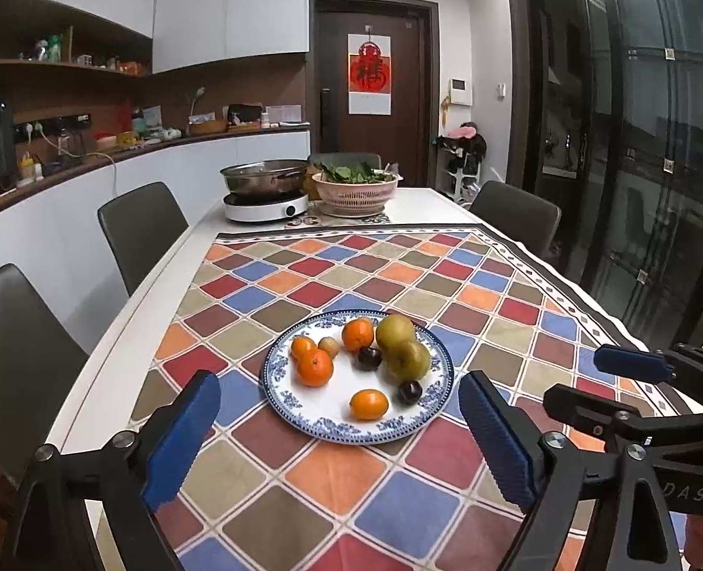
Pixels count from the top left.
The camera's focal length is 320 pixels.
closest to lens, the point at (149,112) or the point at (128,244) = The point at (128,244)
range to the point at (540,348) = 39.5 cm
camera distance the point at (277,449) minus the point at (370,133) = -202.5 cm
